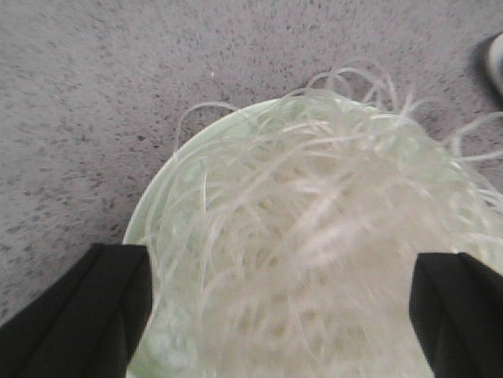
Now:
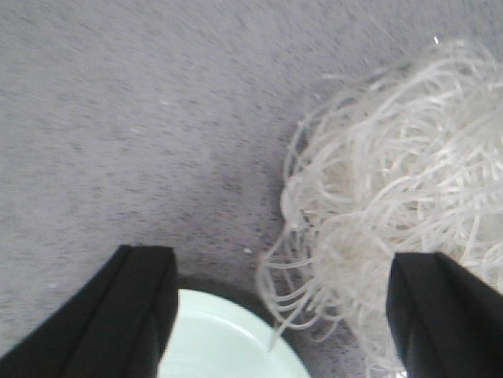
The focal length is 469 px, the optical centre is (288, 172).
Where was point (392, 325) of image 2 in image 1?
on the gripper
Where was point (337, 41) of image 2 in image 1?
out of view
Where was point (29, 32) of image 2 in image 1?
out of view
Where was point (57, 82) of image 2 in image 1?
out of view
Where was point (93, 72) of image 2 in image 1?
out of view
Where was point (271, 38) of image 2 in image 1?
out of view
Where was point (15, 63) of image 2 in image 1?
out of view
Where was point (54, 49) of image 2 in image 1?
out of view
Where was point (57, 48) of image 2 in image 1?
out of view
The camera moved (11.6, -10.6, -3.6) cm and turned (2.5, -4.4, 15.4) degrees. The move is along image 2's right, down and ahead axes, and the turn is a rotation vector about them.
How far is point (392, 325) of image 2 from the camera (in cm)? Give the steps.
In image 1: it moves with the camera, so can't triangulate
Estimated depth: about 10.6 cm
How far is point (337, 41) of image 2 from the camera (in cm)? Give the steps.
In image 1: out of view, so can't triangulate
Estimated depth: about 34.7 cm
